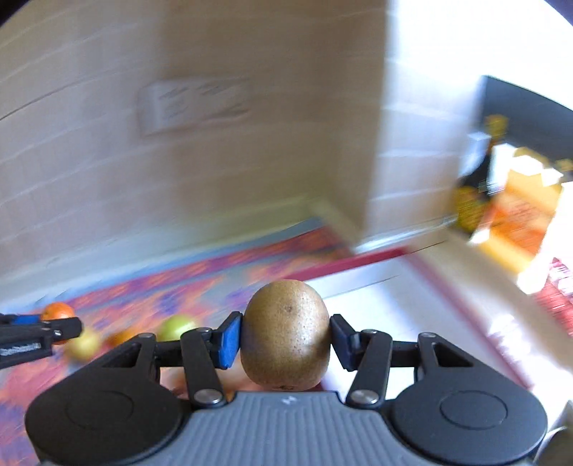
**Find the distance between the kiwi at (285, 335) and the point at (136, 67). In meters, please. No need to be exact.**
0.45

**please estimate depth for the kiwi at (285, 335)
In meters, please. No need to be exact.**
0.12

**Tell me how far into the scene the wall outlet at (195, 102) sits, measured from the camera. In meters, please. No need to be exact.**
0.38

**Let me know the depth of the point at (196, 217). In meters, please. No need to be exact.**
0.50

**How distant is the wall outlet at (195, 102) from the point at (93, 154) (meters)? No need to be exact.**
0.20

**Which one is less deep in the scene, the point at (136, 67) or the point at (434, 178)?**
point at (136, 67)

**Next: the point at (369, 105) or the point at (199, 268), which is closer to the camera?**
point at (369, 105)

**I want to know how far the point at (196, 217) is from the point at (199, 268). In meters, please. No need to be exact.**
0.11

